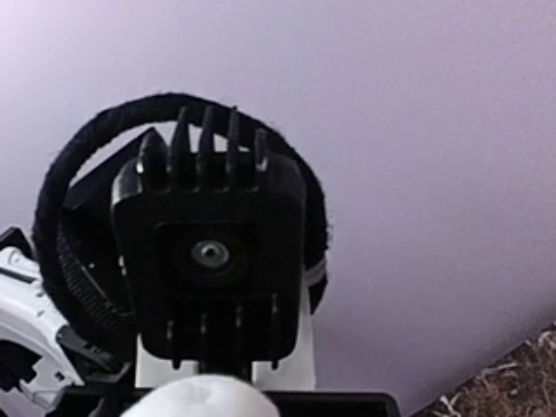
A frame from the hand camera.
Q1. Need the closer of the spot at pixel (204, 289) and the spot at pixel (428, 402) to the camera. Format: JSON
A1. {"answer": "spot at pixel (204, 289)"}

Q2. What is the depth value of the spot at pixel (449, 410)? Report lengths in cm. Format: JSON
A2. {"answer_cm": 62.3}

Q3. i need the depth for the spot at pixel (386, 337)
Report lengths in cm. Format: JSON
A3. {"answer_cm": 67.3}

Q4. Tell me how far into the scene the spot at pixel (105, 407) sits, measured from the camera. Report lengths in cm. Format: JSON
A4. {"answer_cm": 15.3}

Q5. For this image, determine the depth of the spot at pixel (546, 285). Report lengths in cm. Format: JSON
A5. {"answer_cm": 67.7}

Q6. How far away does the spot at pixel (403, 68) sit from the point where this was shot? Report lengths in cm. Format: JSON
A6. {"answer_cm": 61.6}

